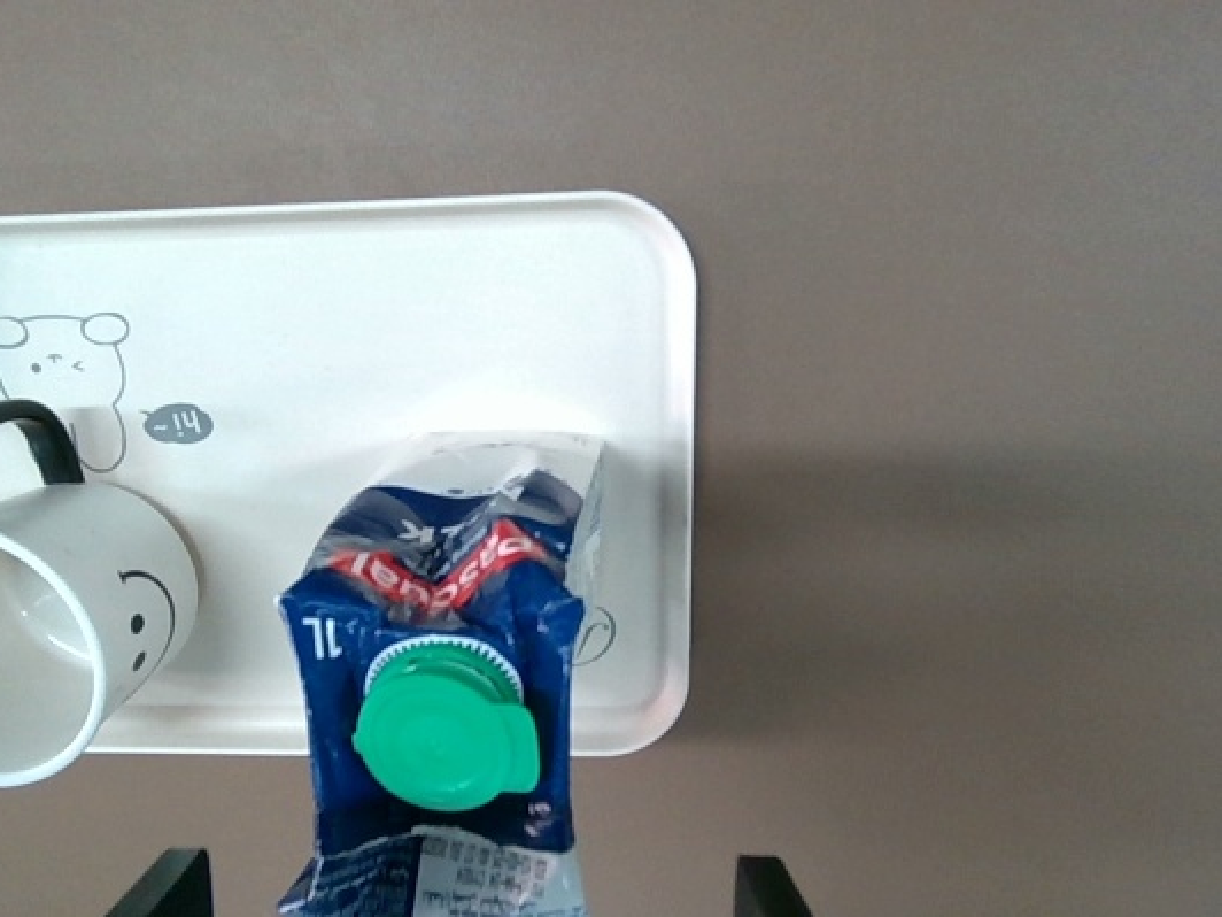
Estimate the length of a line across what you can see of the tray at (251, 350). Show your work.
Actual size ≈ 22.2 cm
Edge pixels: (289, 207), (289, 752)
Size in the image = 752 - 207 = 545 px
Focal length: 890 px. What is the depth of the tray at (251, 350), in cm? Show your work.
Depth = focal length · actual size / size in the image = 890 · 22.2 / 545 = 36.3 cm
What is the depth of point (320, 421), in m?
0.35
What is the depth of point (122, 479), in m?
0.36
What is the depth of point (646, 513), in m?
0.35
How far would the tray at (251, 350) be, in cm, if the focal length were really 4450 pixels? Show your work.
Depth = focal length · actual size / size in the image = 4450 · 22.2 / 545 = 181.3 cm
